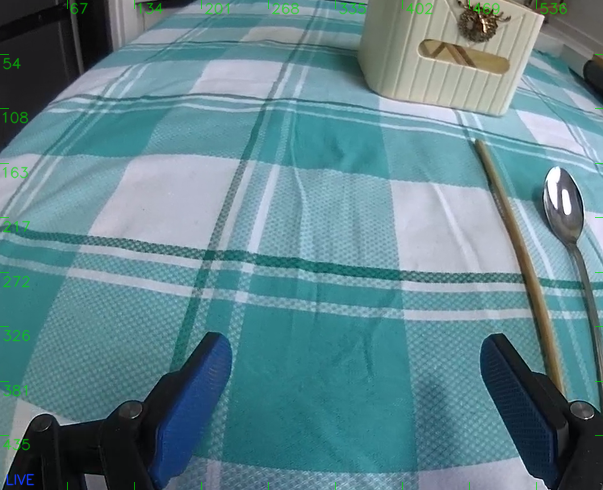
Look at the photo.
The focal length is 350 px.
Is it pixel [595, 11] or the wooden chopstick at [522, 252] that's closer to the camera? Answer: The wooden chopstick at [522, 252].
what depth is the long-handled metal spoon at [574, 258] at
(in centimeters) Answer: 18.0 cm.
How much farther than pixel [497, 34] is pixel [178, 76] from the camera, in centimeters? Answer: 7.3 cm.
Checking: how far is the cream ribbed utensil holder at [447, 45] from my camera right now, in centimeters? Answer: 25.4 cm.
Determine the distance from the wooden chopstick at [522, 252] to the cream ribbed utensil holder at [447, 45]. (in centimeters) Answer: 19.8 cm.
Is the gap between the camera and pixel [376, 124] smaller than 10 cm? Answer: No.
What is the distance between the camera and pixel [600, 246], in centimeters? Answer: 18.9 cm.
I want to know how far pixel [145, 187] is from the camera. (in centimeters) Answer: 20.0 cm.
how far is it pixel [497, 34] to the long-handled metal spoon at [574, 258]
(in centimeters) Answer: 20.9 cm.
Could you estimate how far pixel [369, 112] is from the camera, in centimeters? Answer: 27.5 cm.
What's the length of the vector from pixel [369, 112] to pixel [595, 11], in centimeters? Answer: 104.7 cm.
